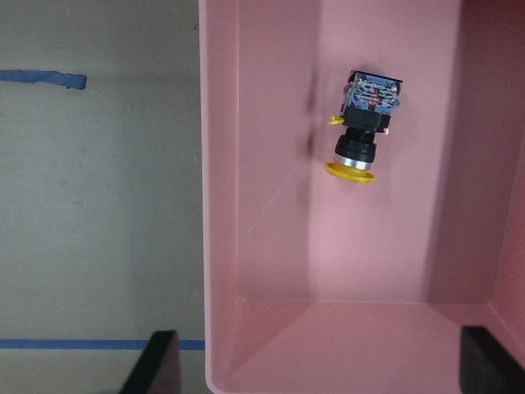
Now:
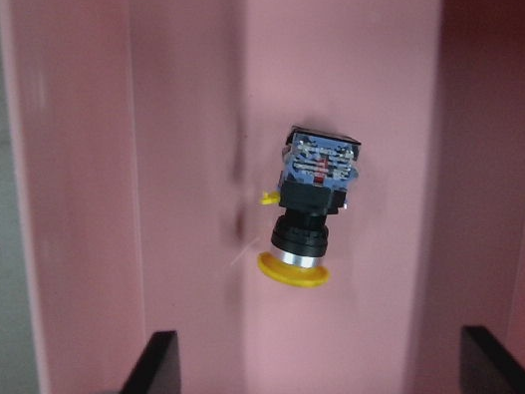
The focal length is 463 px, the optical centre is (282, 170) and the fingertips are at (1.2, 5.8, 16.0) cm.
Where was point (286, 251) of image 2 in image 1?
[346, 157]
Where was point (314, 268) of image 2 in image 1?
[365, 171]
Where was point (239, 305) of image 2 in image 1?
[307, 201]
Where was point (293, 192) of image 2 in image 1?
[353, 114]
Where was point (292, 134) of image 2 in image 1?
[354, 74]
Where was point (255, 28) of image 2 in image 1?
out of view
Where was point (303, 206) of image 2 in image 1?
[359, 126]
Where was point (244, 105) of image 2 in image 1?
[317, 55]
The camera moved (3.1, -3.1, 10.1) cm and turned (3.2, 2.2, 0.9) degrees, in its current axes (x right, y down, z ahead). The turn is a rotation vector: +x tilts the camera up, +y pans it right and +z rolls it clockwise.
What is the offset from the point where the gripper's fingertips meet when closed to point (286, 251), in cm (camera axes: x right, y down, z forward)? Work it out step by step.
In image 1: (346, 157)
Lens distortion: small
Corrected for the turn = (346, 157) rotated by (-3.2, -2.2, -0.9) degrees = (328, 182)
Disparity in y = 182 - 251 = -69 px
Pixels from centre = 182 - 170 = 12 px
Depth = (focal length × move down - pixels from centre × move ahead) / disparity = (463 × (-3.1) - 12 × 10.1) / (-69) = (-1435.3 - 121.2) / (-69) = -1556.5 / (-69) = 22.6 cm
Right of the camera = (x - centre x) × depth / focal length = (286 - 282) × 22.6 / 463 = 0.2 cm
Down from the camera = (y - centre y) × depth / focal length = (251 - 170) × 22.6 / 463 = 4.0 cm
Offset = (right, down, depth) - fingertips = (0.2, 4.0, 22.6) - (1.2, 5.8, 16.0) = (-1.0, -1.8, 6.6) cm
Would closing now pinch that exact spot? no
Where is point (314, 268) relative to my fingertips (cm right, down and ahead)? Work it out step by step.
In image 1: (365, 171)
Lens distortion: small
Corrected for the turn = (365, 171) rotated by (-3.2, -2.2, -0.9) degrees = (347, 196)
Disparity in y = 196 - 268 = -72 px
Pixels from centre = 196 - 170 = 26 px
Depth = (focal length × move down - pixels from centre × move ahead) / disparity = (463 × (-3.1) - 26 × 10.1) / (-72) = (-1435.3 - 262.6) / (-72) = -1697.9 / (-72) = 23.6 cm
Right of the camera = (x - centre x) × depth / focal length = (314 - 282) × 23.6 / 463 = 1.6 cm
Down from the camera = (y - centre y) × depth / focal length = (268 - 170) × 23.6 / 463 = 5.0 cm
Offset = (right, down, depth) - fingertips = (1.6, 5.0, 23.6) - (1.2, 5.8, 16.0) = (0.4, -0.8, 7.6) cm
Would closing now pinch that exact spot? no
